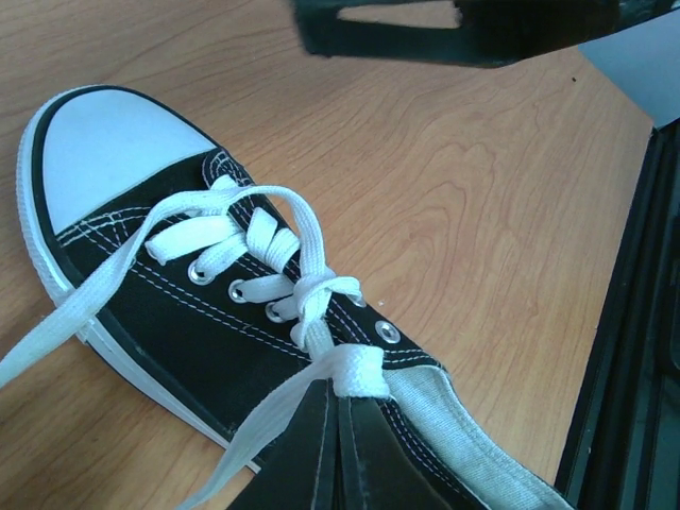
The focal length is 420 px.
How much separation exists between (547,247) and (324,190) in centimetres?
17.7

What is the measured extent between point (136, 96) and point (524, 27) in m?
0.15

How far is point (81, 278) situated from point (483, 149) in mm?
289

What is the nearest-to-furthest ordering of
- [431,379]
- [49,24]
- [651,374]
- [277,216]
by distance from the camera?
[431,379] < [277,216] < [49,24] < [651,374]

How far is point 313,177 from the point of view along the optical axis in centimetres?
24.3

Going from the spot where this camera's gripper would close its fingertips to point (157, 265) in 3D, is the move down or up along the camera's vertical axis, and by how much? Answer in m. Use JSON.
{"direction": "up", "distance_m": 0.032}

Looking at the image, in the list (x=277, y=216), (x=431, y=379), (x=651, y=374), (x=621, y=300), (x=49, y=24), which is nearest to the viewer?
(x=431, y=379)

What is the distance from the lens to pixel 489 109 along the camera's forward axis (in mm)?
354

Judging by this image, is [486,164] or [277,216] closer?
[277,216]

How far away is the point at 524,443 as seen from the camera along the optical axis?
0.22m

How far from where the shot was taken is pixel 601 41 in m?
0.53

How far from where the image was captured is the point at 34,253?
0.15 metres

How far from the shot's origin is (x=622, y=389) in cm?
27.3

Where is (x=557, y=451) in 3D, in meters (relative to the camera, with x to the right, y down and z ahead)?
(0.122, 0.107, 0.227)

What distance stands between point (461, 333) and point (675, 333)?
193mm

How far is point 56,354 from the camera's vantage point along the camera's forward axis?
0.15 metres

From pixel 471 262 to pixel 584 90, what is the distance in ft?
1.06

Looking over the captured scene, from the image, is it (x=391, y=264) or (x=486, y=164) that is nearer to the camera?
(x=391, y=264)

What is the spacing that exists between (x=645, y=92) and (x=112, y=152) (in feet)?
2.12

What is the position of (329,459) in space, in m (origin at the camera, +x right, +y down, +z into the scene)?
(-0.001, 0.032, 0.065)

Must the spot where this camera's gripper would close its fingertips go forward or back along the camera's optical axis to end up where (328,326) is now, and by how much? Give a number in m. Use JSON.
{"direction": "forward", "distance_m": 0.047}

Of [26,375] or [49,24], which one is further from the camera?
[49,24]

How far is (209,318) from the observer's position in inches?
6.02

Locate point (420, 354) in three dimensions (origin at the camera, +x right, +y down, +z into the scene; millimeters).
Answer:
(29, 33, 141)

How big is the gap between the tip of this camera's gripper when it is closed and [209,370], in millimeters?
69

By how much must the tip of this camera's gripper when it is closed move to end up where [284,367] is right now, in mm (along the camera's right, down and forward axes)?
(-20, 7, 63)

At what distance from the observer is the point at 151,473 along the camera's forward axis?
0.15m
